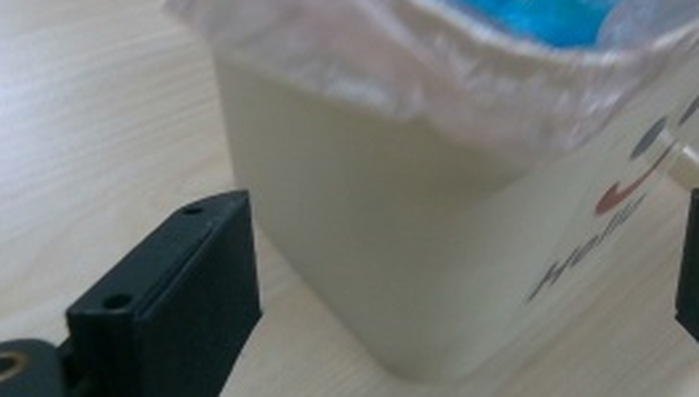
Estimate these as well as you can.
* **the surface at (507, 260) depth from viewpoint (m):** 0.153
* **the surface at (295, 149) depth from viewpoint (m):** 0.186
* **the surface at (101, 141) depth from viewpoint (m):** 0.282
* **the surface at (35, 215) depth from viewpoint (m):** 0.251
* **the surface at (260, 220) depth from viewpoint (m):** 0.248
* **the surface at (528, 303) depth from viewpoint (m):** 0.190
